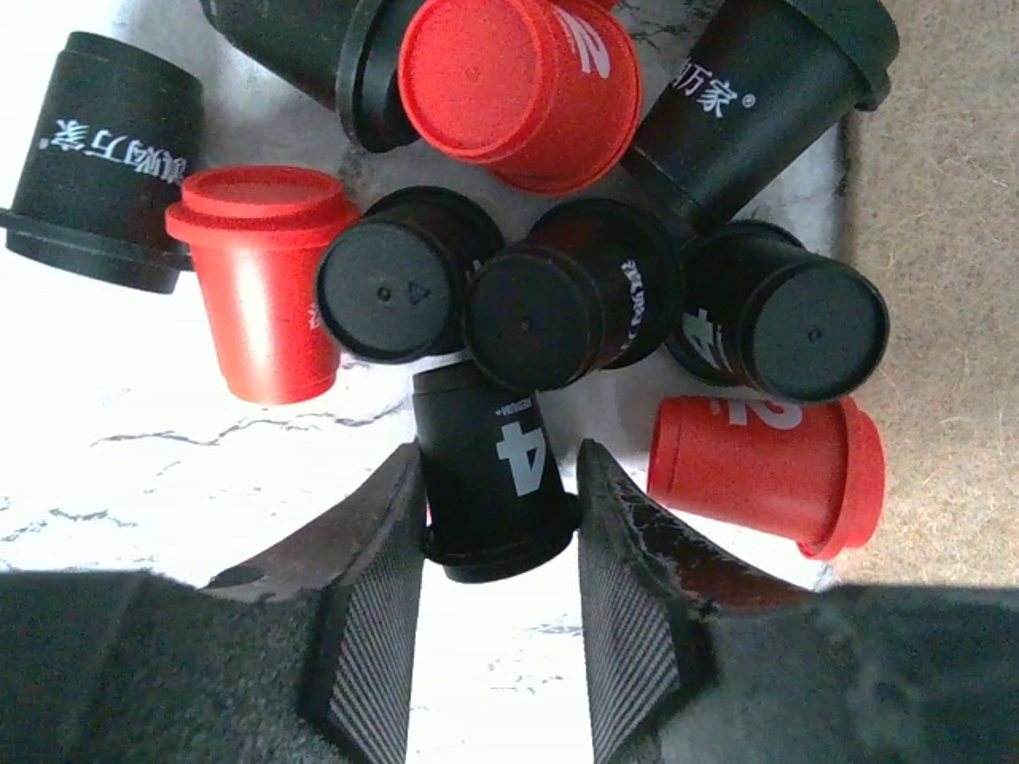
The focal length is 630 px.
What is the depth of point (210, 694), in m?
0.048
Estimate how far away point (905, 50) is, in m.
0.123
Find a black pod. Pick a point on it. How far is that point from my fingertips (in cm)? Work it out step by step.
Where the fingertips would meet: pixel (489, 461), depth ≈ 14.9 cm
Black pod: pixel (118, 128), depth ≈ 11.3 cm
Ahead = object depth - fingertip depth = 11.3 - 14.9 = -3.6 cm
Right of the fingertips ≈ -6.6 cm
Down from the fingertips ≈ -6.5 cm
Straight-line distance = √(ahead² + right² + down²) = √((-3.6)² + (-6.6)² + (-6.5)²) = 9.9 cm
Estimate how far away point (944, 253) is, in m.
0.133
